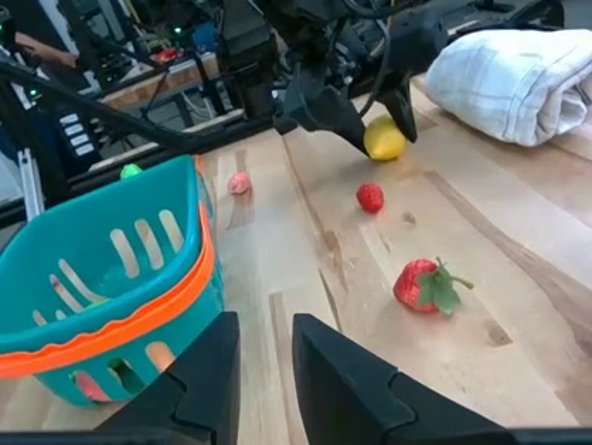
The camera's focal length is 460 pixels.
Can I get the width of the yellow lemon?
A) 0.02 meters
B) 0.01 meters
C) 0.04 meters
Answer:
C)
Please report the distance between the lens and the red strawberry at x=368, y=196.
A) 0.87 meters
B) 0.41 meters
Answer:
B)
